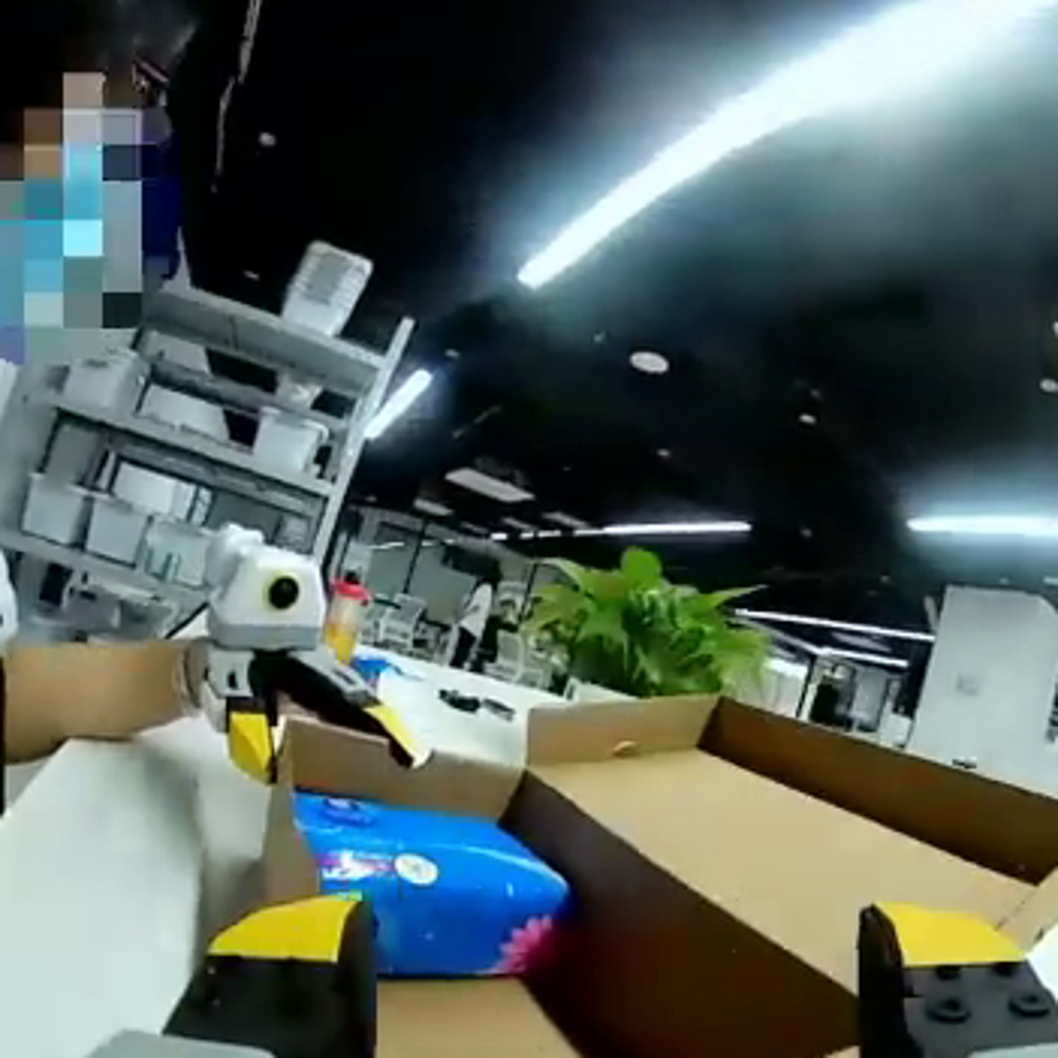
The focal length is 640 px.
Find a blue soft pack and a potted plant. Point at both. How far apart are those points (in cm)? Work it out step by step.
Blue soft pack: pixel (465, 899), depth ≈ 26.2 cm
Potted plant: pixel (634, 634), depth ≈ 86.3 cm
Offset across the image ≈ 15.6 cm
Depth offset = 86.3 - 26.2 = 60.1 cm
Straight-line distance = sqrt(offset across the image^2 + depth offset^2) = sqrt(15.6^2 + 60.1^2) = 62.1 cm
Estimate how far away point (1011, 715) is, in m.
4.340
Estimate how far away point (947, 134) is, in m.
1.299
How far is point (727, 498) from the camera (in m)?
5.015
